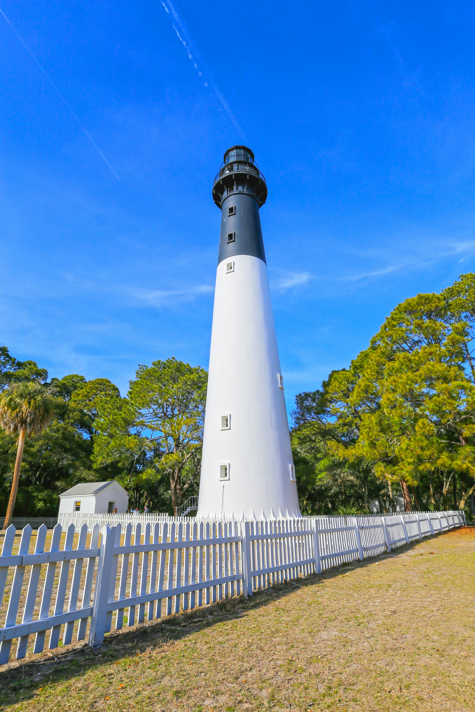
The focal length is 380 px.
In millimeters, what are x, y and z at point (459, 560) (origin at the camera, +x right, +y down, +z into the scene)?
(5576, 5153, 9477)

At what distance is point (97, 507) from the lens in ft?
73.2

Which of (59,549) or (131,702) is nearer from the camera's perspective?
(131,702)

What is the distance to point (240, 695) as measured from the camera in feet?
9.54

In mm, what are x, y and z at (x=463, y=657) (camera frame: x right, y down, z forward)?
(2137, 2853, 3559)

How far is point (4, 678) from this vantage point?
3.02 meters

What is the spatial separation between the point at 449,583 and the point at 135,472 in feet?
89.5

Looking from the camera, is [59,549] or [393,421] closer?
[59,549]

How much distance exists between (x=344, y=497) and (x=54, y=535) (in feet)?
105

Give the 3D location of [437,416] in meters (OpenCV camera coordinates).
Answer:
(9.12, 2.74, 17.20)

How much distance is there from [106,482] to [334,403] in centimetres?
1530

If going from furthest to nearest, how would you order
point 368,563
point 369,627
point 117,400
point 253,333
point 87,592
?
point 117,400, point 253,333, point 368,563, point 369,627, point 87,592

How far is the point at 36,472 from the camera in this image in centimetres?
3009

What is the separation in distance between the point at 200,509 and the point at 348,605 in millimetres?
7466

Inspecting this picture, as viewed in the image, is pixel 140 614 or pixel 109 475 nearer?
pixel 140 614

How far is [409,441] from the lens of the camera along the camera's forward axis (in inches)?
675

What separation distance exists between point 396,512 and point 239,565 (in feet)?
56.6

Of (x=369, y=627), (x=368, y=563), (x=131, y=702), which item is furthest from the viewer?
(x=368, y=563)

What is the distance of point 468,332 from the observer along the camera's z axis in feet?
60.8

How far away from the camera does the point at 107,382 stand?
34031mm

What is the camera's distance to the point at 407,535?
43.3 feet

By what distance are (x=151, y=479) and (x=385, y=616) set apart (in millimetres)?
21108

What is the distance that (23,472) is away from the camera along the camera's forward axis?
93.2 feet
